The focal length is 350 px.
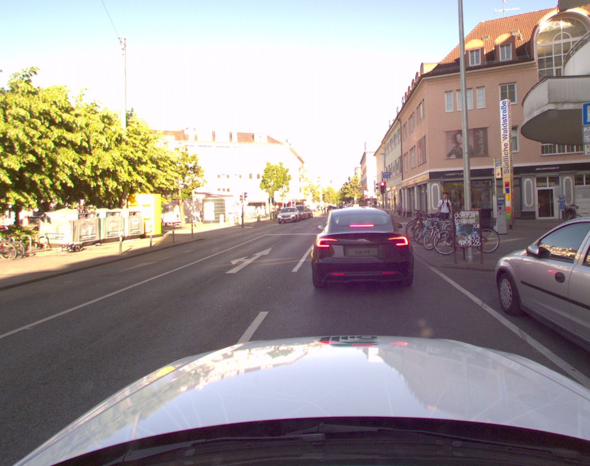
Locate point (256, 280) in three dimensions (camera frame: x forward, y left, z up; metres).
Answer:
(7.56, 0.74, -0.95)

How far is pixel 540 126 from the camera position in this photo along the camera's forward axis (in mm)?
9669

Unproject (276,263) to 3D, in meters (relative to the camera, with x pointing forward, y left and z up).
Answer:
(9.66, 0.42, -0.77)

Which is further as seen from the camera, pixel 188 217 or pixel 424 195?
pixel 188 217

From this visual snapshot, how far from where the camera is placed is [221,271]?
8.84 metres

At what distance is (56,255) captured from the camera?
14462 mm

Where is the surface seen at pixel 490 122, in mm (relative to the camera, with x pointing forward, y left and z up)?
(23390, -14285, 7937)

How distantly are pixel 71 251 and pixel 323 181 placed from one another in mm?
51699

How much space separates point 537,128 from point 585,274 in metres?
9.41

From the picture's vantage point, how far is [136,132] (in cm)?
2103

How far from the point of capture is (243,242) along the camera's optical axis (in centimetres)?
1613

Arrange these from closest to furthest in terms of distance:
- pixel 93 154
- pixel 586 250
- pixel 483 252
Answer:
1. pixel 586 250
2. pixel 483 252
3. pixel 93 154

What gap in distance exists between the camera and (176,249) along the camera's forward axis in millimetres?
15739

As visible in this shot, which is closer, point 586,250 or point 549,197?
point 586,250

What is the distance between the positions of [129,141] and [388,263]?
18085 mm

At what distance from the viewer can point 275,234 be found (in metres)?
20.0

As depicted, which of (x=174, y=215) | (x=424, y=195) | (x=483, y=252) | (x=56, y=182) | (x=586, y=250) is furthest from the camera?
(x=174, y=215)

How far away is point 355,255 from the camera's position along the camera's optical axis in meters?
5.77

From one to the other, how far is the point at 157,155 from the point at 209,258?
43.6 ft

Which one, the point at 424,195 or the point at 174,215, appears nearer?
the point at 424,195

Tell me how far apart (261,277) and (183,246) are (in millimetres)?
9843

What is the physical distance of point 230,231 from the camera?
2654 cm

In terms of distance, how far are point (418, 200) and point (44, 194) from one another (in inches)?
1031
